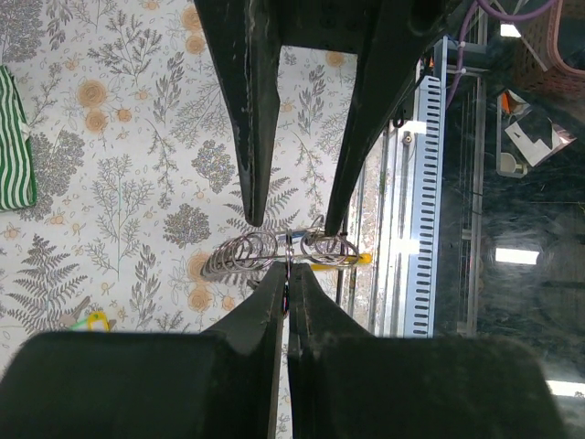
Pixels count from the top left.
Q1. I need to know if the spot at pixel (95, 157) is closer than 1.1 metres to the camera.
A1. Yes

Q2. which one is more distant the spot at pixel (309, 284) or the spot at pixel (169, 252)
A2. The spot at pixel (169, 252)

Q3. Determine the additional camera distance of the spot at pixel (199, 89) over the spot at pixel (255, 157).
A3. Around 0.381 metres

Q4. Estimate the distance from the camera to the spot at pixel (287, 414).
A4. Around 0.110 metres

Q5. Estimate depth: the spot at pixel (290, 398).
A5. Around 0.057 metres

